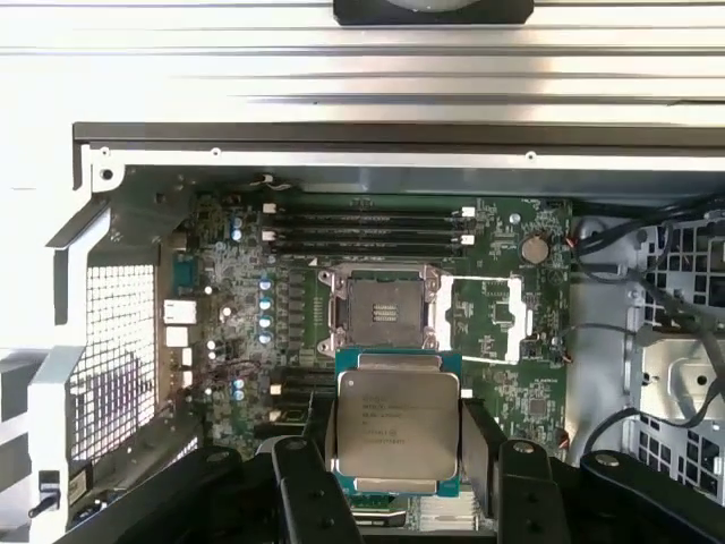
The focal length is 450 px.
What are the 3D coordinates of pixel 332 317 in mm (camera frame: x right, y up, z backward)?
(-24, -31, -345)

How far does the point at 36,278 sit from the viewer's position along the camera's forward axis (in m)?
0.375

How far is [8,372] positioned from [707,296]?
50.4cm

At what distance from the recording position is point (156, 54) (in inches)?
7.58

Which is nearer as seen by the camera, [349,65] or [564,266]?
[349,65]

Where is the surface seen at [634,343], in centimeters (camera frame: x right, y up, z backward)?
(17.1, -4.2, -28.0)

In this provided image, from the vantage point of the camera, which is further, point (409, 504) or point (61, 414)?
point (409, 504)

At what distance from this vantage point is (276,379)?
33.7 centimetres

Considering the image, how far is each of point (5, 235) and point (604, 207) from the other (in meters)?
0.499

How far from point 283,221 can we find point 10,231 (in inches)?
9.41

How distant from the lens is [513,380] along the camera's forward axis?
35.3cm

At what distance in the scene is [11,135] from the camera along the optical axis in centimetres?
19.8

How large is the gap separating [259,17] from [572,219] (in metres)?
0.281

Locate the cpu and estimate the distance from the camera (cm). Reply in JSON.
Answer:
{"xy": [395, 421], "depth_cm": 15.9}

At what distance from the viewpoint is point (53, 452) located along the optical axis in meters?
0.204

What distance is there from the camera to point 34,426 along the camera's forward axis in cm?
20.3

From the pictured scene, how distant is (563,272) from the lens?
1.145 ft

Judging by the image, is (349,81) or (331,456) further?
(349,81)
